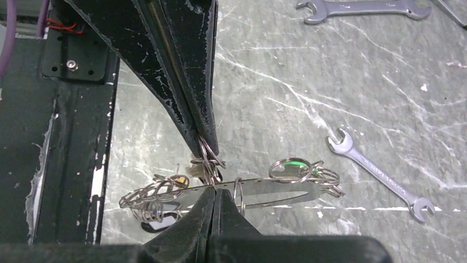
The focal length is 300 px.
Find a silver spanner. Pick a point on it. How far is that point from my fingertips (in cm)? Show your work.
Where the fingertips would meet: at (217, 196), depth ≈ 14.9 cm
Silver spanner: at (343, 148), depth ≈ 38.6 cm
Ahead = object depth - fingertip depth = 38.6 - 14.9 = 23.7 cm
Right of the fingertips ≈ 15.5 cm
Down from the fingertips ≈ -3.3 cm
Distance = √(ahead² + right² + down²) = √(23.7² + 15.5² + (-3.3)²) = 28.5 cm
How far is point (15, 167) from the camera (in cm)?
31.4
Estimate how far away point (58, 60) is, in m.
0.344
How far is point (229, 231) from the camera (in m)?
0.089
